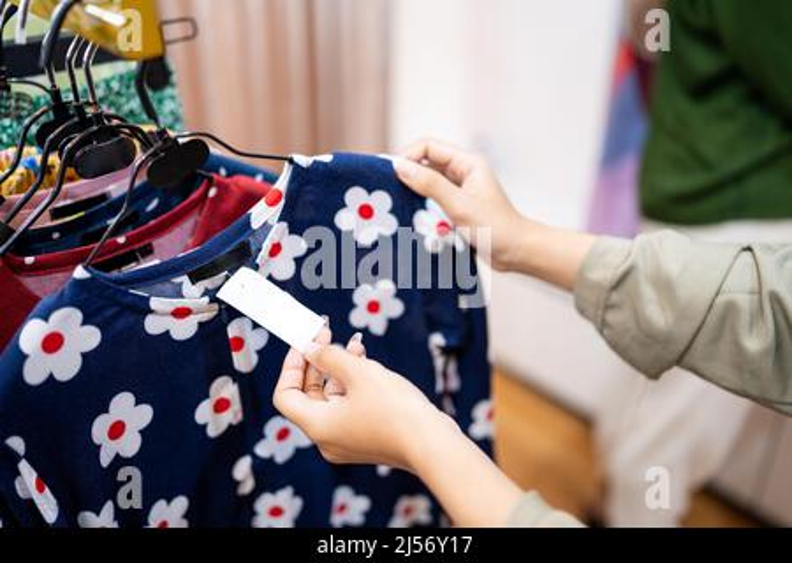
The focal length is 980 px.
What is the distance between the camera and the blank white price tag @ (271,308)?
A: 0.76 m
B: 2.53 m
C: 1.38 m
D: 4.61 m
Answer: A
